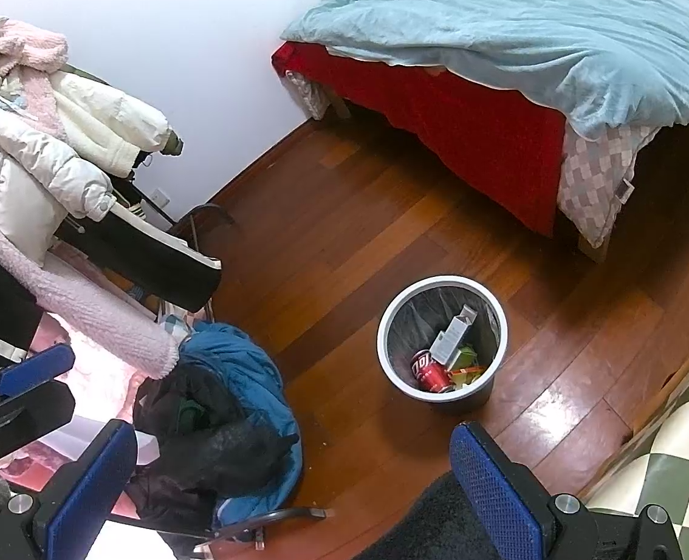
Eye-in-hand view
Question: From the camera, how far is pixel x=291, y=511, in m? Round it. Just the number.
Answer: 0.72

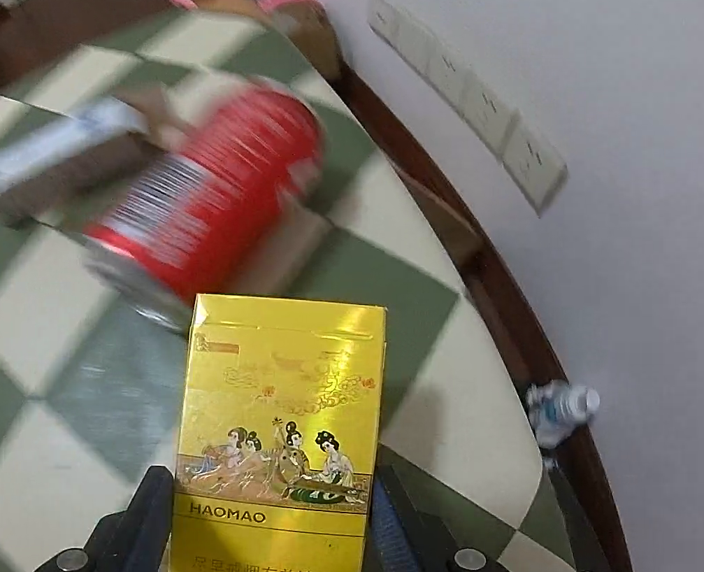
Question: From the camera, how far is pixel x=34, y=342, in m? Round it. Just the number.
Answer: 0.19

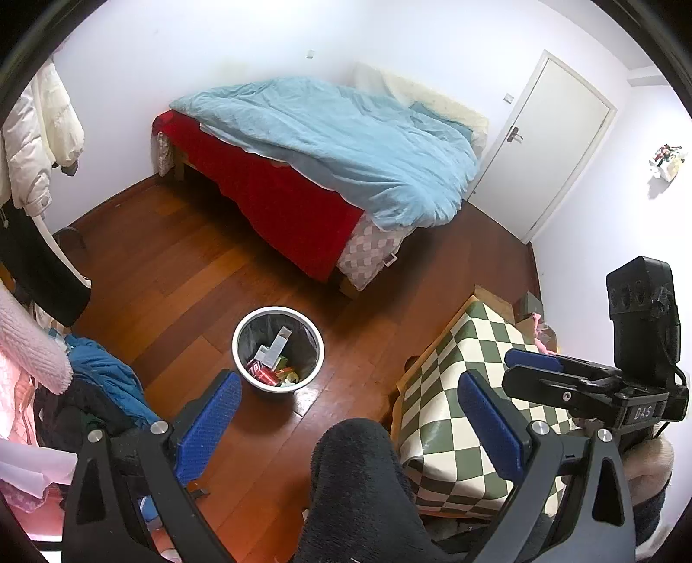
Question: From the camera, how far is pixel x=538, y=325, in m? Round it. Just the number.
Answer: 1.34

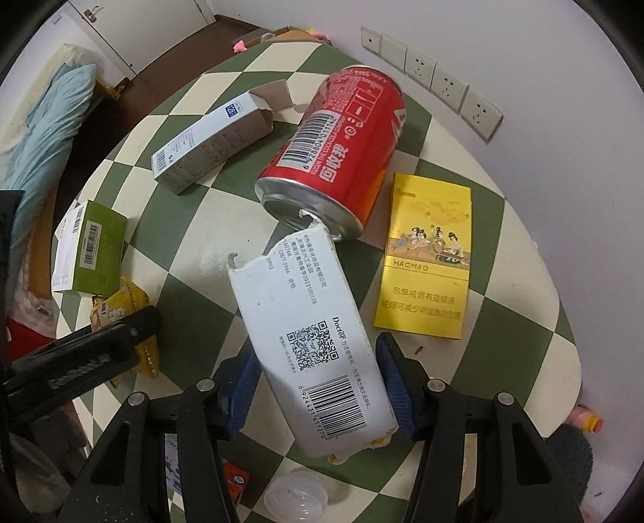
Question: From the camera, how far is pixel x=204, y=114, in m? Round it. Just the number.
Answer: 0.21

